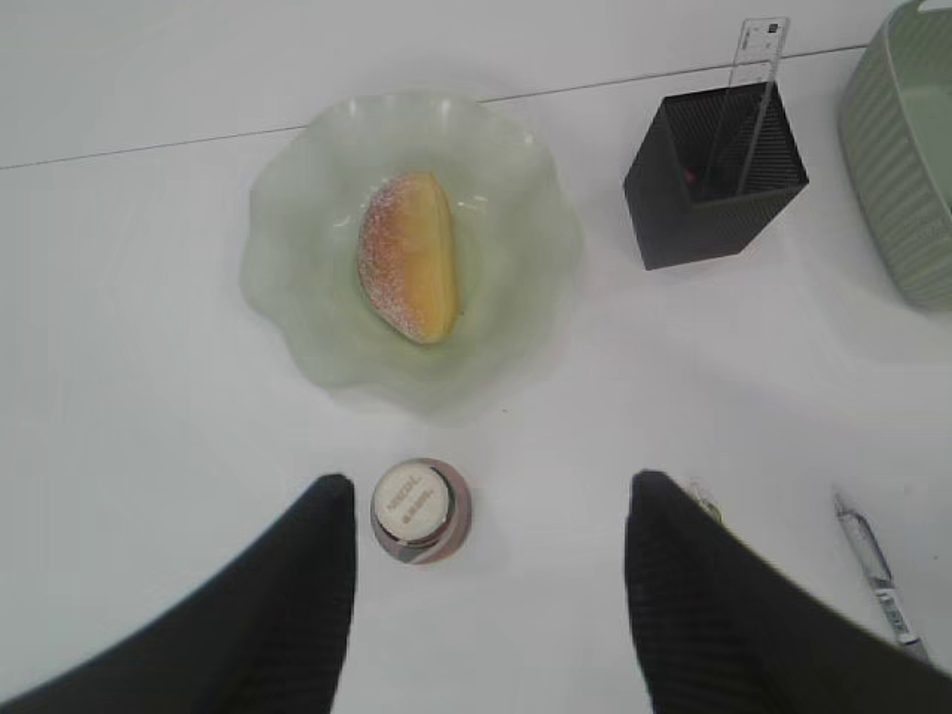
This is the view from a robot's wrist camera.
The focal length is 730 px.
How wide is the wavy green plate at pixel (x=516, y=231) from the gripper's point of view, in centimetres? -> My estimate is 21.1 cm.
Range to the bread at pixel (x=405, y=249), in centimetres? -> Depth: 46.0 cm.
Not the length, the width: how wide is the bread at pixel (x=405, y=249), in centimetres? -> 6.1 cm, roughly.
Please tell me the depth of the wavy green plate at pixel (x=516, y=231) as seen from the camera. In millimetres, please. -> Estimated at 516 mm.
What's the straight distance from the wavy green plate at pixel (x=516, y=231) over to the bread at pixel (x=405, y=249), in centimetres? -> Around 9.4 cm.
